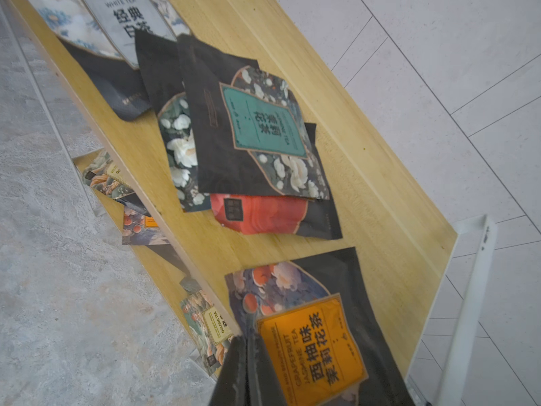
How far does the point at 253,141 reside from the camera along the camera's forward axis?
115mm

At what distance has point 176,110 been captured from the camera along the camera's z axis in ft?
0.356

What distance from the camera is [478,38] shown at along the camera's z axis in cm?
30.7

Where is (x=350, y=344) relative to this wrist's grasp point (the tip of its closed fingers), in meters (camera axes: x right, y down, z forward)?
(0.048, 0.009, 0.020)

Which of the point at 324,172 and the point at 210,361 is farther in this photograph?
the point at 210,361

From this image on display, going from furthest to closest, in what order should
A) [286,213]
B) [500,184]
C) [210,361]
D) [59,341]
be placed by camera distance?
1. [500,184]
2. [59,341]
3. [210,361]
4. [286,213]

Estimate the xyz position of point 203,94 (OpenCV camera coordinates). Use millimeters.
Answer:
(-33, -48, 107)

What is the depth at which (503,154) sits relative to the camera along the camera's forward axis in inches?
13.07

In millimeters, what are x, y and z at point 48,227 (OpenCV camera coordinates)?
(-363, 36, 332)

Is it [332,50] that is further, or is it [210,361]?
[332,50]

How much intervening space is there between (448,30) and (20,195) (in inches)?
25.74

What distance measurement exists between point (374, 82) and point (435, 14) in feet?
0.298

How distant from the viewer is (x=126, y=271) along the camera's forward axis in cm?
36.1

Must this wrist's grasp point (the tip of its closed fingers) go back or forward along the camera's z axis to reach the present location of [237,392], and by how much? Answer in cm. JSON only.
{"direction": "back", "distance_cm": 3.2}

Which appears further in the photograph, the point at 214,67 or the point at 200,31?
the point at 200,31

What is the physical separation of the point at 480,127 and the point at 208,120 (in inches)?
15.11

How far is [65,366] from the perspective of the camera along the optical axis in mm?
279

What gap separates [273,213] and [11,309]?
0.423 meters

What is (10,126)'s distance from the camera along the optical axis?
1.184 feet

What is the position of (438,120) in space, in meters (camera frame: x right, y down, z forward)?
(0.236, -0.108, 0.361)

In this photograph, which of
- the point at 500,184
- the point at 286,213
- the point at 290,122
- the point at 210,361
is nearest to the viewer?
the point at 286,213

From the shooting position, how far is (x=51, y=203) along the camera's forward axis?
13.63 inches

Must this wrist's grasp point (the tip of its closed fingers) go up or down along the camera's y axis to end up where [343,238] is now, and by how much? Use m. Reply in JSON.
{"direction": "up", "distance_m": 0.035}

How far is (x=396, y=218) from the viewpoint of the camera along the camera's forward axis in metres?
0.183

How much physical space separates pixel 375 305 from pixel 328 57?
40.7 centimetres

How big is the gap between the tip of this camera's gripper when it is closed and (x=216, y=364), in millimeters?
181

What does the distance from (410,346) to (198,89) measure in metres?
0.175
